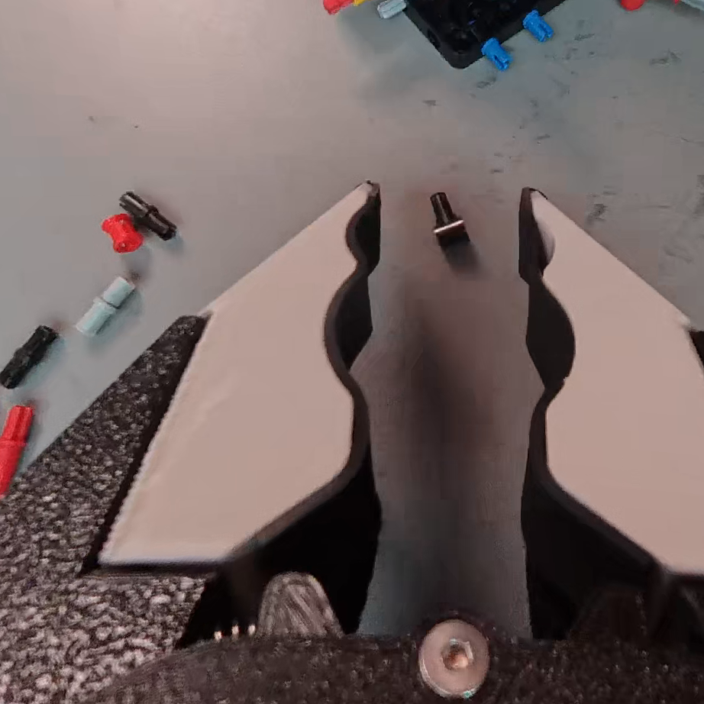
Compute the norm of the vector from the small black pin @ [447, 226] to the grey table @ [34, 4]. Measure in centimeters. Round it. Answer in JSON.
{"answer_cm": 14}
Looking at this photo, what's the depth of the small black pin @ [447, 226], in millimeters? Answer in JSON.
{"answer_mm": 158}
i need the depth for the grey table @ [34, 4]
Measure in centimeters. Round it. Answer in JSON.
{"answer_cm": 19}
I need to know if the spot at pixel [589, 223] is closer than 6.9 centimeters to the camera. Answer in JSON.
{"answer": false}
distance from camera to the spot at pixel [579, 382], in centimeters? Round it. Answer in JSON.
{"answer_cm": 8}
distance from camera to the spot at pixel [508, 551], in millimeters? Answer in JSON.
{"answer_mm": 152}
